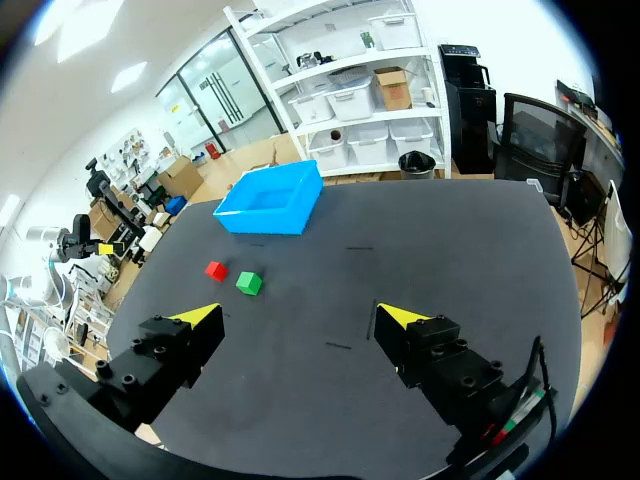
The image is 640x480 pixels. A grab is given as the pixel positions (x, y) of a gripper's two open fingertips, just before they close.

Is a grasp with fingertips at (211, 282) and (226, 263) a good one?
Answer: Yes

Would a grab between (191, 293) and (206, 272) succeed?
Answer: No

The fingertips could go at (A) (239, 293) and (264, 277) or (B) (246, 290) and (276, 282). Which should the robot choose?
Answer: A

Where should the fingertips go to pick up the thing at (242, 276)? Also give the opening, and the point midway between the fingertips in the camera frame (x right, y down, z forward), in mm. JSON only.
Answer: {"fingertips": [[245, 304], [256, 268]], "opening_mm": 74, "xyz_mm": [-102, 95, 364]}

